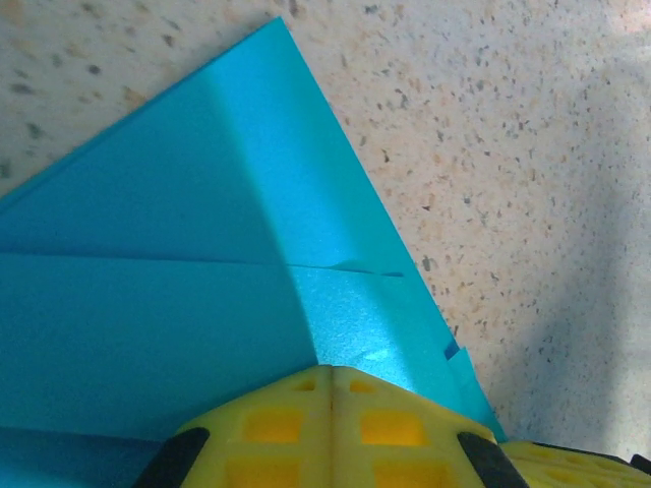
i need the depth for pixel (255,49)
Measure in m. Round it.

In this image, the depth of pixel (255,49) is roughly 0.07 m.

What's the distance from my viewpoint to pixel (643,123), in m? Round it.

The camera is separated from pixel (643,123) by 0.23 m.

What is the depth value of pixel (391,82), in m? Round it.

Relative to the camera, pixel (391,82) sits at a depth of 0.10 m.

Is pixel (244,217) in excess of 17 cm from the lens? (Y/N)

N

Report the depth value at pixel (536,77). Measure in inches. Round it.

Along the camera's viewing axis, pixel (536,77) is 6 in out.

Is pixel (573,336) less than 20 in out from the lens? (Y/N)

Y

